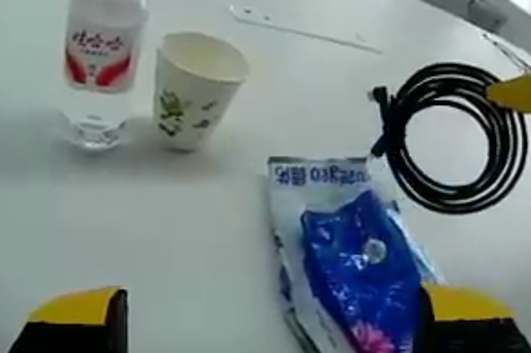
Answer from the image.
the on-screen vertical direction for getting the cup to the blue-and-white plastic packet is down
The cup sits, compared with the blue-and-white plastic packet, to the left in the photo.
